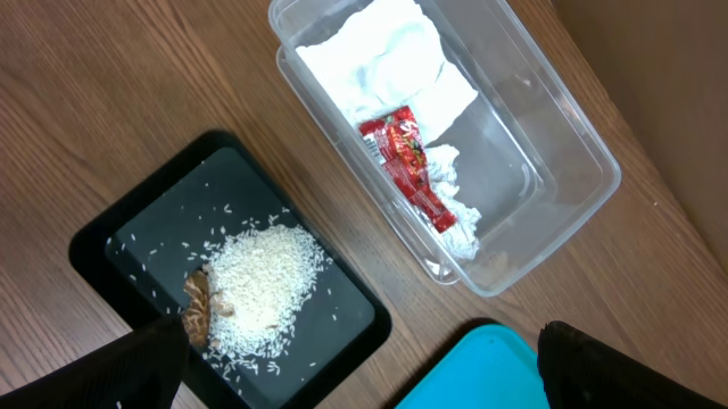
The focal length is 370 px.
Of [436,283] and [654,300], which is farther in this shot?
[654,300]

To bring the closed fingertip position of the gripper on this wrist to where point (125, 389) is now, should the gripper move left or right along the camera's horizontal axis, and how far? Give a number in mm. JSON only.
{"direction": "left", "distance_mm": 46}

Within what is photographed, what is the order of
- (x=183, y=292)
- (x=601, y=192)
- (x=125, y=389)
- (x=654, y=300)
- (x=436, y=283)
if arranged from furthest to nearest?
1. (x=654, y=300)
2. (x=436, y=283)
3. (x=183, y=292)
4. (x=601, y=192)
5. (x=125, y=389)

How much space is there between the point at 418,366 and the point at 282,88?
0.34 metres

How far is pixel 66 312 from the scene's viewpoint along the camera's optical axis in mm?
360

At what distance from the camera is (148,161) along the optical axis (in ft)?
1.23

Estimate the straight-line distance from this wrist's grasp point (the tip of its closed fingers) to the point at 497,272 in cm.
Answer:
29.4

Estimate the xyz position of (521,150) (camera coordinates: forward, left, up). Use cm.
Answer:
(43.8, -18.4, 6.7)

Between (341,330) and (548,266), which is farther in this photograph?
(548,266)

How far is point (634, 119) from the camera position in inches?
18.25

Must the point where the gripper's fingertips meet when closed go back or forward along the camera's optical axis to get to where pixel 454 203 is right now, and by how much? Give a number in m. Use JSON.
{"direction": "forward", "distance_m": 0.297}

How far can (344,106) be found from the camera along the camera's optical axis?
390mm

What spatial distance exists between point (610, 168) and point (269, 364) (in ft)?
1.27

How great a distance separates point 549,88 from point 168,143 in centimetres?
38.0

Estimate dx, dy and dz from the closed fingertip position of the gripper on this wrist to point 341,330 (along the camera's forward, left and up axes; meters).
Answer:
(0.307, 0.026, -0.101)

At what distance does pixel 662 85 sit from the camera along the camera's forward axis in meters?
0.41

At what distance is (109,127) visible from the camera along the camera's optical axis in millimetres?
370

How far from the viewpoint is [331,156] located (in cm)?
40.6

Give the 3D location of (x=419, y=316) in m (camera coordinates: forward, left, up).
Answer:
(0.418, -0.060, -0.125)

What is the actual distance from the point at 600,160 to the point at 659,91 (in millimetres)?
167

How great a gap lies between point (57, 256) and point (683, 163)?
702 mm

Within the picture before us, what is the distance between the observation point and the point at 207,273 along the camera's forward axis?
379mm

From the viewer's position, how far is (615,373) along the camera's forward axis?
68 mm

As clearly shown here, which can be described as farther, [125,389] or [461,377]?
[461,377]

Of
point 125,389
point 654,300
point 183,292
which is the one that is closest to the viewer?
point 125,389

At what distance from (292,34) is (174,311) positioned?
1.009 ft

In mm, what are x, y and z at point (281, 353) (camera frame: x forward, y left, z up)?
(391, 90, -157)
